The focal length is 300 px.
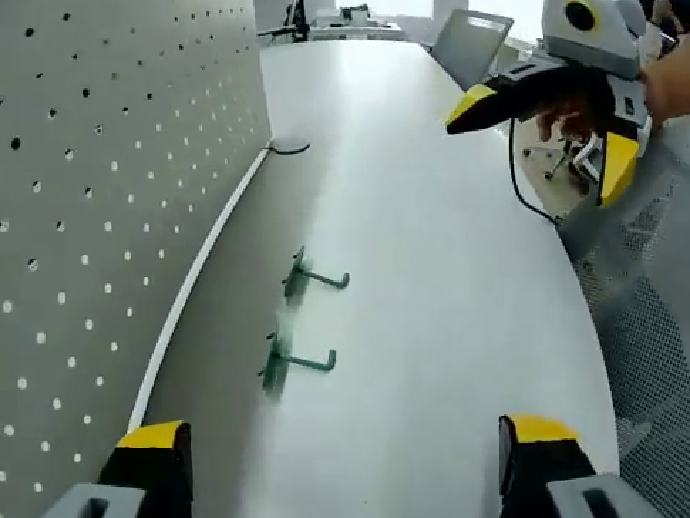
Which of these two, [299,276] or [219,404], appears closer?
[219,404]

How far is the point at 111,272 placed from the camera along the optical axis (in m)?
0.142

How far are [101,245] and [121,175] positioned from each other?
4.5 centimetres

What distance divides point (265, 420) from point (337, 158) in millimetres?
307

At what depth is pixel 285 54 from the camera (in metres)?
1.086

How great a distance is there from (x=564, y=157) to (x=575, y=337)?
2235mm

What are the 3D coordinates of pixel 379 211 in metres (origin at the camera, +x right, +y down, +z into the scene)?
(0.033, -0.047, 0.291)

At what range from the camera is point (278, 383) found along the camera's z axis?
0.178m

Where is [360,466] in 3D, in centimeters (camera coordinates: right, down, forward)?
(0.9, 11.7, 14.2)

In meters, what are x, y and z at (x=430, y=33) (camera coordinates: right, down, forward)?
(1.406, -3.785, 3.821)

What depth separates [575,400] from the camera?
15.3 centimetres

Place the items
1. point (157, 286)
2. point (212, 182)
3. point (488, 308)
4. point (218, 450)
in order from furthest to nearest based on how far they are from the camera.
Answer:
1. point (212, 182)
2. point (488, 308)
3. point (157, 286)
4. point (218, 450)

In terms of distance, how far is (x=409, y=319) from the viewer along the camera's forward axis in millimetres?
209

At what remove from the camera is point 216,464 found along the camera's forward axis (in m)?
0.140

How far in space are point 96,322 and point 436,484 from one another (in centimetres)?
21.9

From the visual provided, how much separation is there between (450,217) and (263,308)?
7.68 inches

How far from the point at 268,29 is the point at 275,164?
6.090ft

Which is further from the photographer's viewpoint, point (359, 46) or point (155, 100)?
point (359, 46)

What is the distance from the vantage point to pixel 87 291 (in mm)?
121

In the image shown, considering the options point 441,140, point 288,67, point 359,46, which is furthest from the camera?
point 359,46

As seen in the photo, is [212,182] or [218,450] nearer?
[218,450]

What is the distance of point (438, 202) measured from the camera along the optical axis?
30.1 centimetres

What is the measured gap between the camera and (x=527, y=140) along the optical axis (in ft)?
6.287
